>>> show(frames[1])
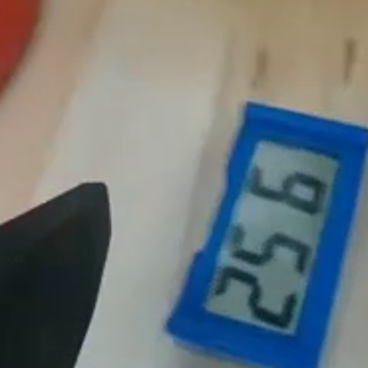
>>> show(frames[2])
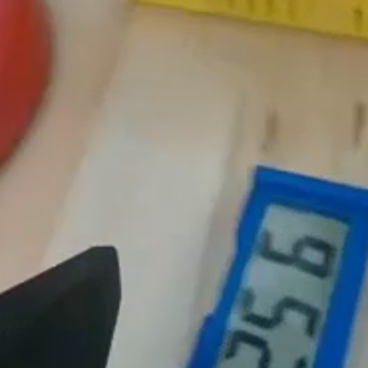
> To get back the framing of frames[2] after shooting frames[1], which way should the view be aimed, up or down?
Up
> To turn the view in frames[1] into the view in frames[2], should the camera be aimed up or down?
Up
